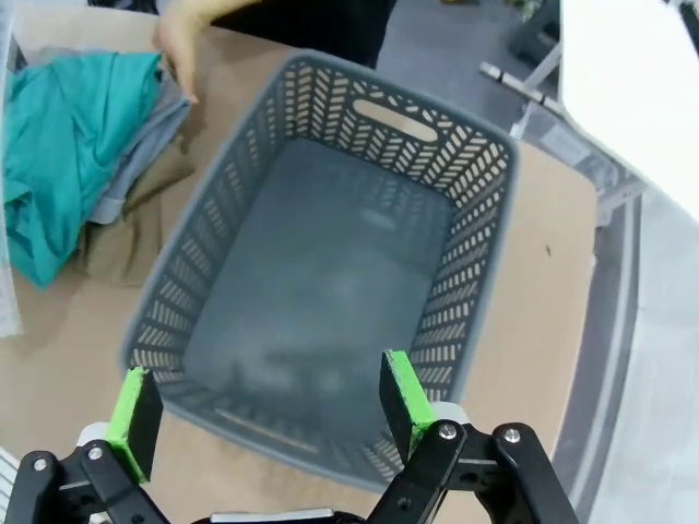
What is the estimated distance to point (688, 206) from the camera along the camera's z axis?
51.5 centimetres

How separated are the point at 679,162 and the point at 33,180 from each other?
0.971m

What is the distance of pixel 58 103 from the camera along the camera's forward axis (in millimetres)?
261

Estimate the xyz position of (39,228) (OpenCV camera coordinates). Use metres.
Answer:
(-0.268, -0.037, 0.265)

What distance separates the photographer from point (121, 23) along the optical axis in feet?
1.480

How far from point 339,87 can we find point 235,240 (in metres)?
0.183

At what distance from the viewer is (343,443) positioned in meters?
0.343

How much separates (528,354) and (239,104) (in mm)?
446

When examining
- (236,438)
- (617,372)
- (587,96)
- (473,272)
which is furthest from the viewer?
(617,372)

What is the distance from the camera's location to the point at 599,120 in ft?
1.707

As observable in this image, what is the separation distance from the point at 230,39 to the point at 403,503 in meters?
0.563

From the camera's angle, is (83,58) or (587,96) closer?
(83,58)

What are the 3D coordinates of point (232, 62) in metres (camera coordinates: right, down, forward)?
(-0.154, -0.274, 0.451)

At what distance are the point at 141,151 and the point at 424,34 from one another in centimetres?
180.5

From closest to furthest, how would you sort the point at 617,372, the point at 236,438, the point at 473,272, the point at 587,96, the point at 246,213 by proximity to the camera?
the point at 236,438 → the point at 473,272 → the point at 246,213 → the point at 587,96 → the point at 617,372

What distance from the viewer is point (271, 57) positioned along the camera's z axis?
0.461 m

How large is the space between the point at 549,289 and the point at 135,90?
0.483 m

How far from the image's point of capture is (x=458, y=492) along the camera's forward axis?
357 mm

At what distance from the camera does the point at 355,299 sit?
39.4 cm

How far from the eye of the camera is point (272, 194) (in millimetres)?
409

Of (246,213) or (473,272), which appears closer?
(473,272)

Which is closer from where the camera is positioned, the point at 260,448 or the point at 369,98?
the point at 260,448

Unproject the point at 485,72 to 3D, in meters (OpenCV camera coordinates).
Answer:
(0.657, -0.963, 1.663)
